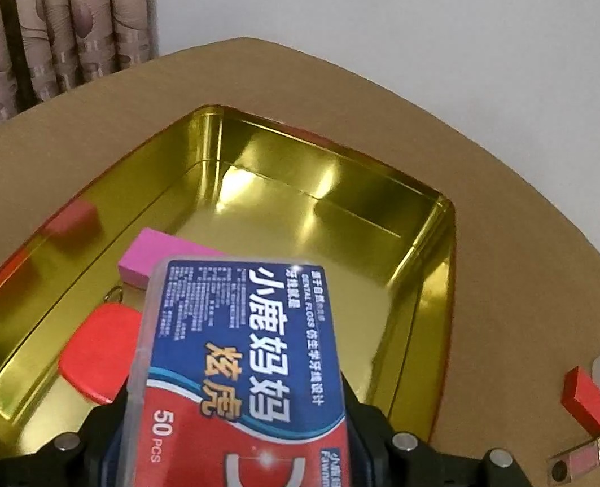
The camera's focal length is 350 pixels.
### Does the camera see the point at (30, 206) from a shorter distance than the point at (156, 369)? Return a boolean.
false

### Which one's further back, the point at (414, 453) or the point at (390, 310)?
point at (390, 310)

### Which is further off, the point at (389, 358) or the point at (406, 128)?
point at (406, 128)

### In this picture, how far from the camera is the point at (262, 213) (cm)?
24.2

